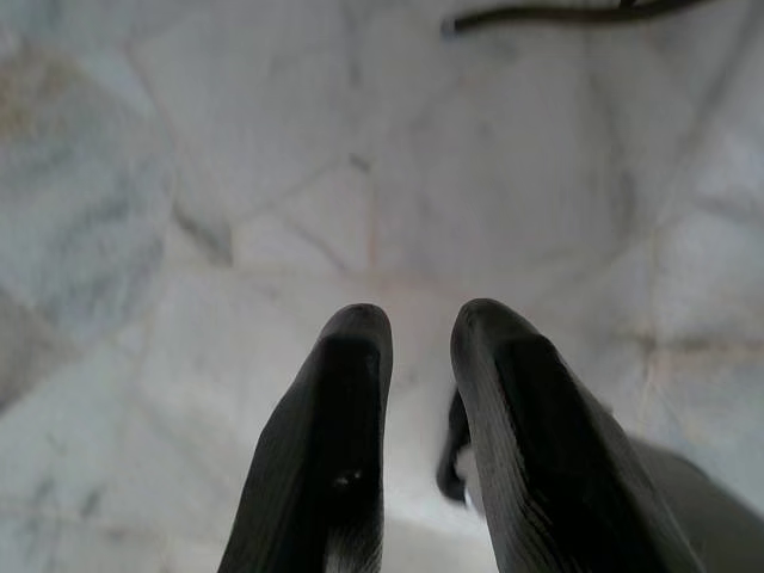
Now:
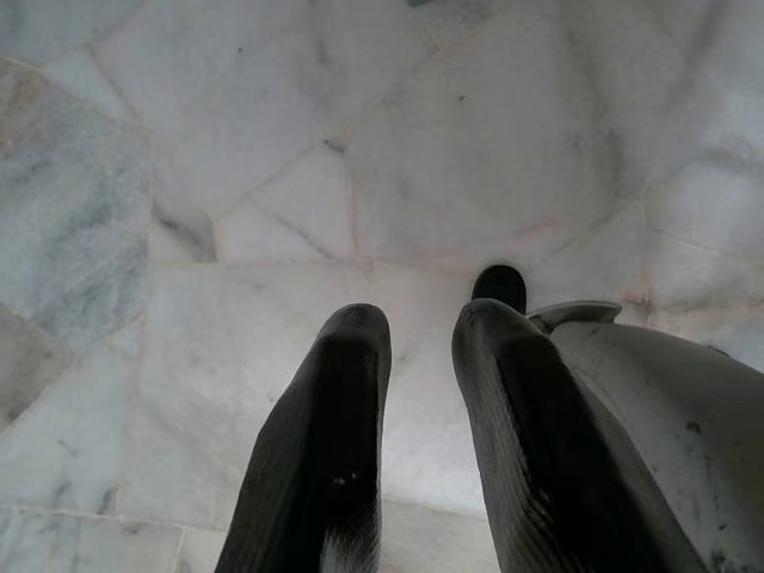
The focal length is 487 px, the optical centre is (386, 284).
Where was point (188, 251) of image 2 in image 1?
[203, 253]
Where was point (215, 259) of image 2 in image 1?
[231, 264]
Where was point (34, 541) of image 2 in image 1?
[7, 542]
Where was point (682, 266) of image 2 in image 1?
[685, 306]
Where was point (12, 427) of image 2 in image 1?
[1, 419]
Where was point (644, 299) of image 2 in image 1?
[647, 335]
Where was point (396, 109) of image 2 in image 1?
[423, 133]
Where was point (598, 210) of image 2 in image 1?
[609, 246]
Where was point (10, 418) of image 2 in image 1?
[1, 408]
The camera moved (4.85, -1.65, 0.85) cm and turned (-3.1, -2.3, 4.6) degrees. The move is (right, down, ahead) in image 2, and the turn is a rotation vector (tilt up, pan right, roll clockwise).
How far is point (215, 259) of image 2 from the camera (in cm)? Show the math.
Same point in image 1: (231, 264)
Lens distortion: small
Corrected for the turn = (231, 264) rotated by (3.1, 2.3, -4.6) degrees = (250, 250)
Parallax in x = 250 - 215 = 35 px
Pixels from centre = 250 - 386 = -136 px
Depth = (focal length · move right - pixels from centre · move ahead) / parallax = (487 · 4.85 - (-136) · 0.85) / 35 = (2361.95 - (-115.6)) / 35 = 2477.55 / 35 = 70.8 cm
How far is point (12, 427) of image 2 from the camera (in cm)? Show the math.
Same point in image 1: (1, 419)
Lens distortion: small
Corrected for the turn = (1, 419) rotated by (3.1, 2.3, -4.6) degrees = (47, 416)
Parallax in x = 47 - 12 = 35 px
Pixels from centre = 47 - 386 = -339 px
Depth = (focal length · move right - pixels from centre · move ahead) / parallax = (487 · 4.85 - (-339) · 0.85) / 35 = (2361.95 - (-288.15)) / 35 = 2650.1 / 35 = 75.7 cm
